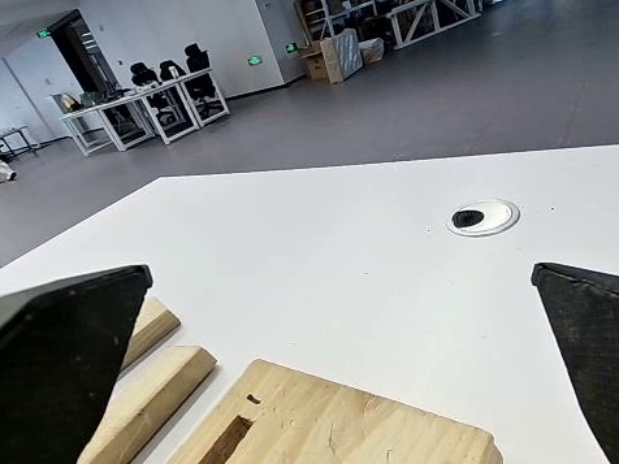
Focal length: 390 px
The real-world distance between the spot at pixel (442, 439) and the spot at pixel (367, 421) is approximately 34 millimetres.
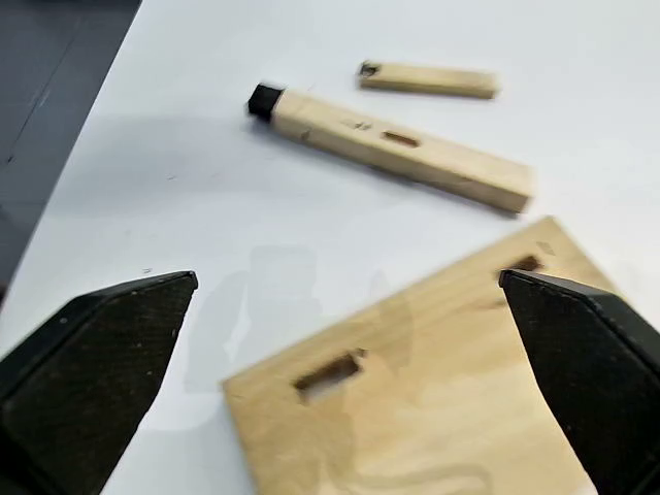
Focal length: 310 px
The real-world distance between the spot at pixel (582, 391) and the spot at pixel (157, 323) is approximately 100 millimetres.
